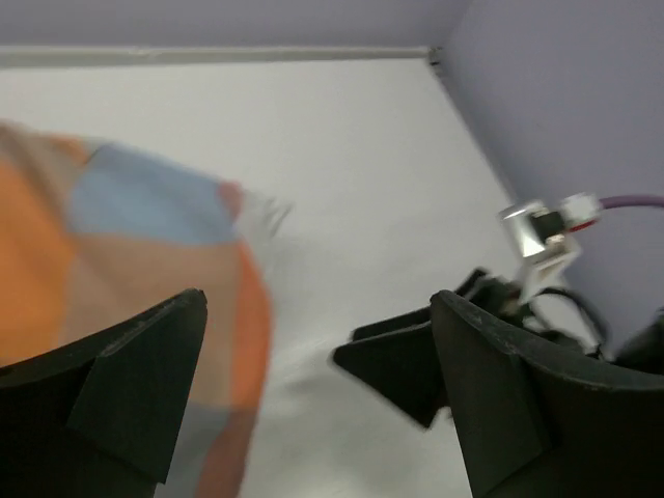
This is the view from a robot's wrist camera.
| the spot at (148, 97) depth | 532 mm |
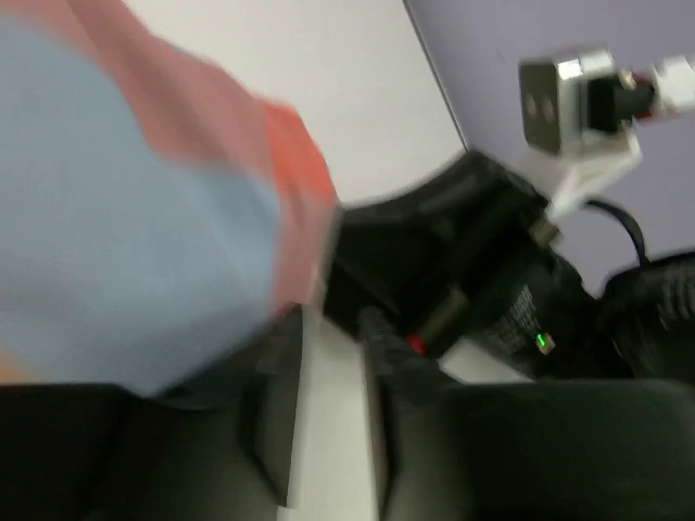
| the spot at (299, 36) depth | 501 mm |
